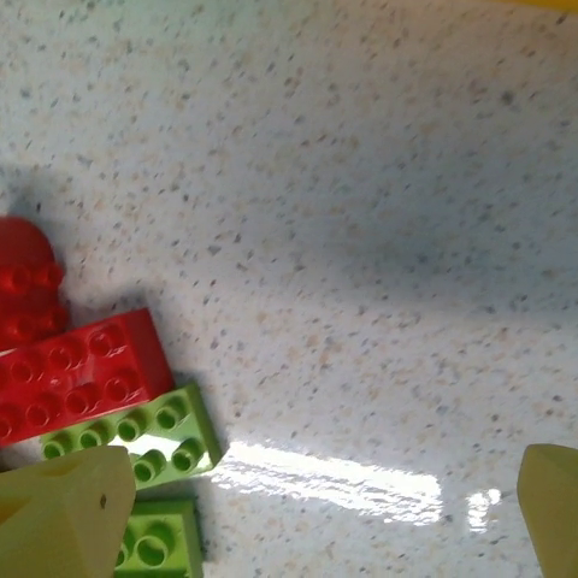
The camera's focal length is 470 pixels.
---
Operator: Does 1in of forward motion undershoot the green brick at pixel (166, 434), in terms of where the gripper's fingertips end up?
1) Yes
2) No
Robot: 1)
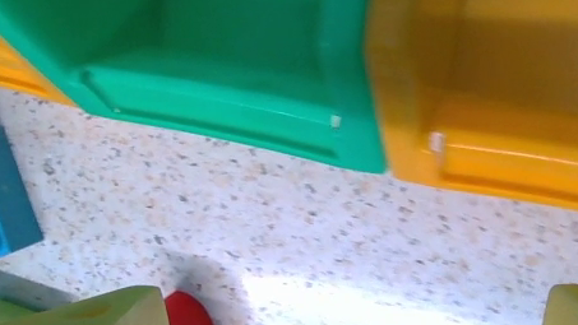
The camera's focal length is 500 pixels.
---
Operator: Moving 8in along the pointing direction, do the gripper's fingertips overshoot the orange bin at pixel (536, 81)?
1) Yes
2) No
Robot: 1)
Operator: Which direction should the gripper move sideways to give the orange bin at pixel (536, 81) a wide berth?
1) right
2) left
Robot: 2)
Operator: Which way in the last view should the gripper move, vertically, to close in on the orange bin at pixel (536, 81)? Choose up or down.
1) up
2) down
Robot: 1)
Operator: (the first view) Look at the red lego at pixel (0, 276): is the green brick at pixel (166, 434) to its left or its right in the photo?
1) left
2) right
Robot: 2)
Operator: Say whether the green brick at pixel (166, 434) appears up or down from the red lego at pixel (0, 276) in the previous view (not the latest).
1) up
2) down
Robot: 2)
